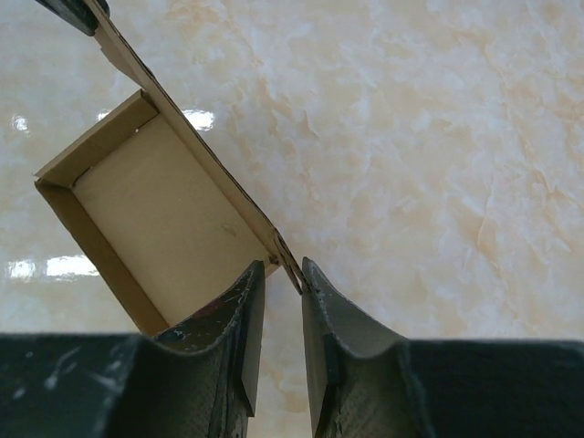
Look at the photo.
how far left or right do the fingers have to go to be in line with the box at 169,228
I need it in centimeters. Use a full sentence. Seen from the wrist camera, the box at 169,228 is offset from the fingertips by 7.8 centimeters to the left.
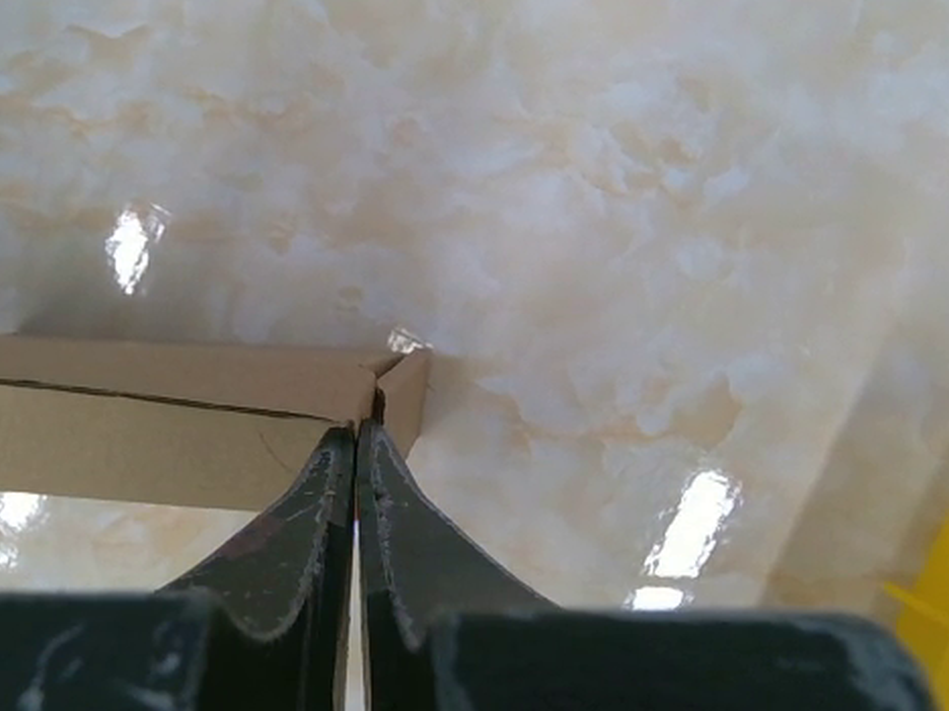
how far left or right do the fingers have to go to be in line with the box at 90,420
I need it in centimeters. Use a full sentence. Seen from the wrist camera, the box at 90,420 is offset from the fingertips by 5.3 centimeters to the left.
